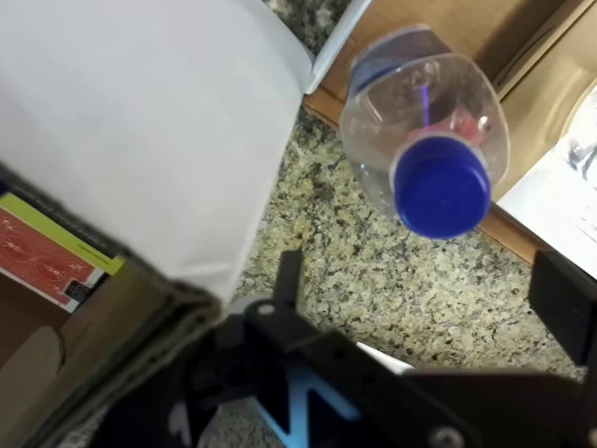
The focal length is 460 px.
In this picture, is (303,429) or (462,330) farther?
(462,330)

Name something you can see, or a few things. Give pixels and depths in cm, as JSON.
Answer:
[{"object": "red card pack", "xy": [33, 255], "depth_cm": 37.1}, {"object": "blue cap", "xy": [443, 186], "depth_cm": 13.4}]

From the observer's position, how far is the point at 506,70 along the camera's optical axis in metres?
0.263

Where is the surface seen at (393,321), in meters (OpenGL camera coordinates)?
(0.082, -0.084, -0.389)

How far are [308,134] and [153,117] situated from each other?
0.221 metres

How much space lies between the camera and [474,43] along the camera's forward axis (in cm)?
26.9

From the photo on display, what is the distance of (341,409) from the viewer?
81mm

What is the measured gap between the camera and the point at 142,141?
89 mm

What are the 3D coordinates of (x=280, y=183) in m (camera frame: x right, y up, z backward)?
(-0.012, 0.029, -0.331)

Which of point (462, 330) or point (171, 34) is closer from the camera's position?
point (171, 34)

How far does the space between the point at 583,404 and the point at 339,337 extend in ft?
0.153

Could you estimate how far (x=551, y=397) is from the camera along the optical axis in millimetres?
86

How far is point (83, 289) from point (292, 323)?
0.323 m

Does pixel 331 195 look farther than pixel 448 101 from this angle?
Yes

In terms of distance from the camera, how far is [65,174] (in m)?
0.071

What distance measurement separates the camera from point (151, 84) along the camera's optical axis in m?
0.105

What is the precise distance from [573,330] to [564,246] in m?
0.198

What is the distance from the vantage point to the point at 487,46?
0.268 metres
